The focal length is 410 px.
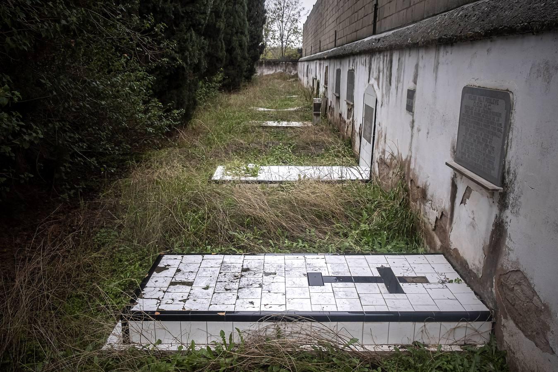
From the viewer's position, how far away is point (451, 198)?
3406 mm

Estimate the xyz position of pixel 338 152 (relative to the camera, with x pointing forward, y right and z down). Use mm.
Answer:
(7406, 1065, -603)

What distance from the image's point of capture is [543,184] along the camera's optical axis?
87.3 inches

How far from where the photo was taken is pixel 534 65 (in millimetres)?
2303

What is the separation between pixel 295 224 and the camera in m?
4.45

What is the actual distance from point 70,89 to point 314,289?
316cm

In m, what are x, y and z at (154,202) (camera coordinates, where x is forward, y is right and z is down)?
(4.72, -1.42, 0.19)

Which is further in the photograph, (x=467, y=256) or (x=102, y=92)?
(x=102, y=92)

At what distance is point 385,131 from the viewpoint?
5.34 meters

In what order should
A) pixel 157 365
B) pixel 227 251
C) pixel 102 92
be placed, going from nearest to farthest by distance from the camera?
pixel 157 365 < pixel 227 251 < pixel 102 92

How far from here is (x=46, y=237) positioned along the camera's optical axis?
4.21m

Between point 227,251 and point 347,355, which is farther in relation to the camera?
point 227,251

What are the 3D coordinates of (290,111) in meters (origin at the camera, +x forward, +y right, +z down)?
(12.96, 0.35, -2.34)

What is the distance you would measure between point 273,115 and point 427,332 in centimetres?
998

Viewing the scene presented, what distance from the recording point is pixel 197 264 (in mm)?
3617

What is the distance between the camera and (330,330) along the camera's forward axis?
2766 millimetres

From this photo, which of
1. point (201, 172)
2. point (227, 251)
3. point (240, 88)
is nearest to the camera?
point (227, 251)

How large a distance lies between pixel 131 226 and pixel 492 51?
3682 mm

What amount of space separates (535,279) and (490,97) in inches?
46.6

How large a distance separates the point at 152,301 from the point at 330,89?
30.8 ft

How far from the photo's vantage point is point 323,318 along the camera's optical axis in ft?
9.35

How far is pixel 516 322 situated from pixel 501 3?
6.58 feet

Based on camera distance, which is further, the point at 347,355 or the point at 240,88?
the point at 240,88
